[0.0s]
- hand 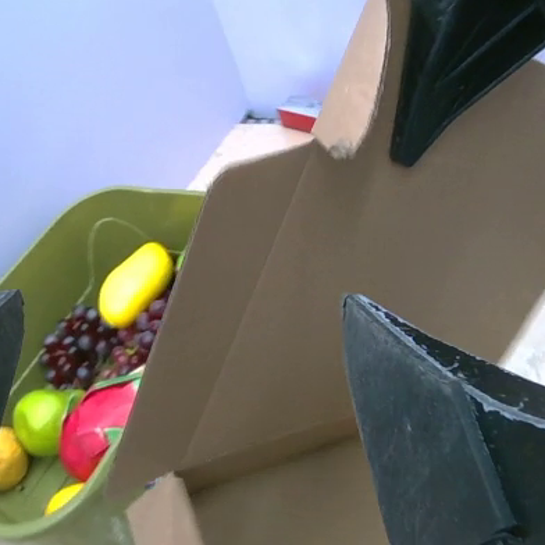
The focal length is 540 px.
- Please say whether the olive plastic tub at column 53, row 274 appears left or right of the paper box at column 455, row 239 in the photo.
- left
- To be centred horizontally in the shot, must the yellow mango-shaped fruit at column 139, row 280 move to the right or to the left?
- right
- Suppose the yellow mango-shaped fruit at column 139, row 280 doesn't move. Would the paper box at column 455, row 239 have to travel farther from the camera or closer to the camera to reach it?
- farther
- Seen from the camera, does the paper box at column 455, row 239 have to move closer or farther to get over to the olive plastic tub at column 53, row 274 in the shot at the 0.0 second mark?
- farther
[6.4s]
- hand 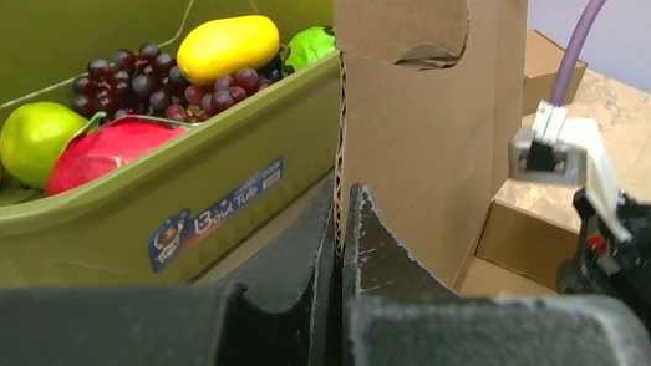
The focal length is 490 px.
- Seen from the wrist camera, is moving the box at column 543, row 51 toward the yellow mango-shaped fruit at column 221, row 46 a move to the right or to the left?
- left
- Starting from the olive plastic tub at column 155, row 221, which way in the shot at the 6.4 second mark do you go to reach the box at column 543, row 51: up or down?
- up
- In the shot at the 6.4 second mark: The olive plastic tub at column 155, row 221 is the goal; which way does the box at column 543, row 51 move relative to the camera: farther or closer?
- closer
